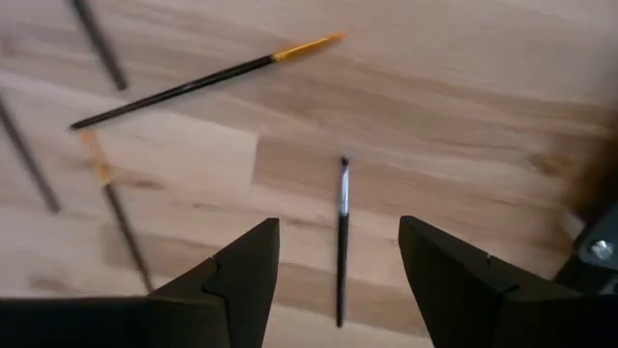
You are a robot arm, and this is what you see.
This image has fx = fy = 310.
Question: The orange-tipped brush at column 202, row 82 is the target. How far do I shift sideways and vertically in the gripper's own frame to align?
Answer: 7.0 centimeters left / 4.3 centimeters up

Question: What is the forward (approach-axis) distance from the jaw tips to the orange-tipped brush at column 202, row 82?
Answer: 7.2 centimeters

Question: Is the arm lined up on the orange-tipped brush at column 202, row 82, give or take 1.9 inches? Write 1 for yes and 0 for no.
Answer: 0

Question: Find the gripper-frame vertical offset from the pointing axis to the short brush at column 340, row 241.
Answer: 5.4 centimeters down

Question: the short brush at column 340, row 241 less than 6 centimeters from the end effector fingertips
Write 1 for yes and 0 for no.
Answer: 0

